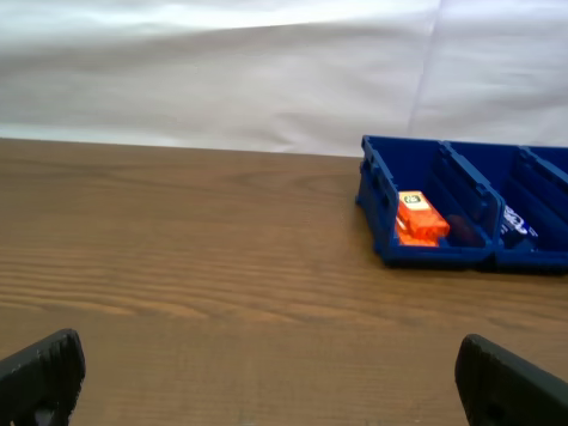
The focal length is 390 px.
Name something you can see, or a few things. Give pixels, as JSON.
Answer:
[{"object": "blue tray", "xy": [510, 213]}]

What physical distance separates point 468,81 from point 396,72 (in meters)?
0.106

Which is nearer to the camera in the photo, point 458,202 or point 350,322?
point 350,322

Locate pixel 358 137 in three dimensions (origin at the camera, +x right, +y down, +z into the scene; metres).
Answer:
(0.114, -0.117, 0.607)

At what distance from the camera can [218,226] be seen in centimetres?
43.4

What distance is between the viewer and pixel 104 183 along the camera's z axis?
492mm

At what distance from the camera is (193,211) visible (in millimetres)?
456

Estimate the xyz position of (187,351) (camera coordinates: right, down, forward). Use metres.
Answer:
(-0.074, 0.105, 0.289)

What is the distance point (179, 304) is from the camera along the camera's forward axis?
1.077ft

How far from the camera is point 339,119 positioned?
590 millimetres

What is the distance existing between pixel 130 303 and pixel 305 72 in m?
0.393

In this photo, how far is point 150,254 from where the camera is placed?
381 mm

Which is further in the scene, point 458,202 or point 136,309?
point 458,202

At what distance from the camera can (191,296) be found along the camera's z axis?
1.109 ft

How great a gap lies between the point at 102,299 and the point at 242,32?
0.388 metres

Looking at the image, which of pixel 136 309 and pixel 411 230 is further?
pixel 411 230

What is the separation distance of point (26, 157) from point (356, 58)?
49.2 centimetres

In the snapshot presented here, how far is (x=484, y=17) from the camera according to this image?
52.3cm
